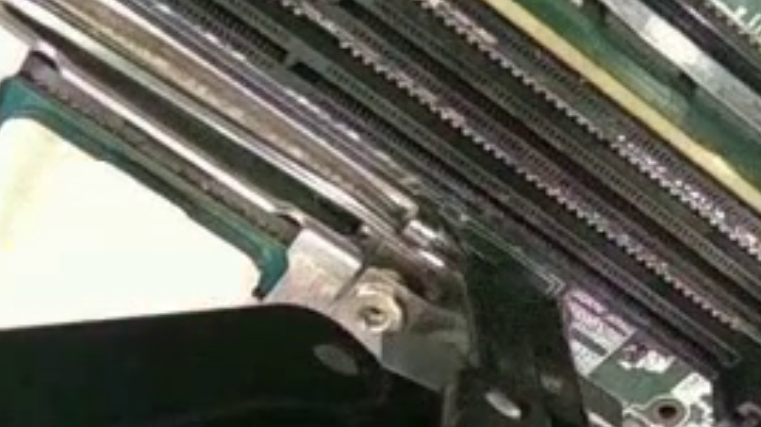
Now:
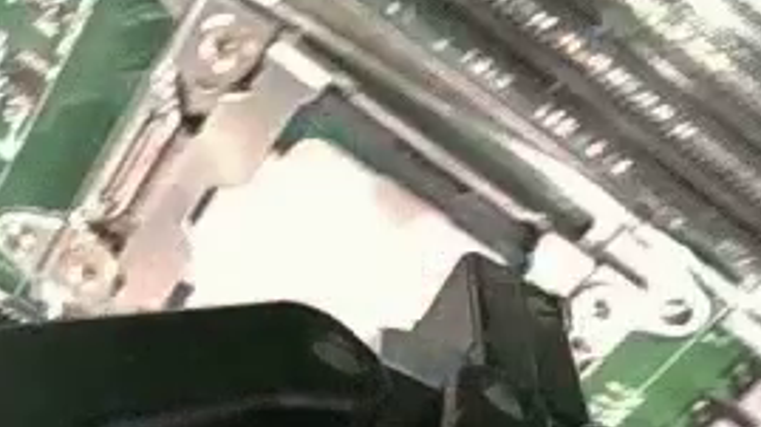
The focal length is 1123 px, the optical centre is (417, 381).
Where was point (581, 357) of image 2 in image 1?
hidden
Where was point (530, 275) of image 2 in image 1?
[287, 280]
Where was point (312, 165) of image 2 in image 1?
[29, 147]
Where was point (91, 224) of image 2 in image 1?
out of view
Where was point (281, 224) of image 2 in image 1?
[4, 214]
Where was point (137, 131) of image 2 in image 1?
out of view
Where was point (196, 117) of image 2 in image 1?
out of view
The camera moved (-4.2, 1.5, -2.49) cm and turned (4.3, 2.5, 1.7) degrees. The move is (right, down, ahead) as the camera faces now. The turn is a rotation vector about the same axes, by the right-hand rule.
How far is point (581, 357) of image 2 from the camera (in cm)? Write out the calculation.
Same point in image 1: hidden, so can't triangulate
Depth ≈ 18.7 cm
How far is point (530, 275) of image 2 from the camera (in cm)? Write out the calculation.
Same point in image 1: (287, 280)
Lens distortion: small
With the camera's turn undone = (287, 280) rotated by (-4.3, -2.5, -1.7) degrees = (236, 369)
Parallax in x = 236 - 530 = -294 px
Pixels from centre = 236 - 417 = -181 px
Depth = (focal length * move right - pixels from centre * move ahead) / parallax = (1123 * (-4.2) - (-181) * (-2.49)) / (-294) = (-4716.6 - 450.69) / (-294) = -5167.29 / (-294) = 17.6 cm
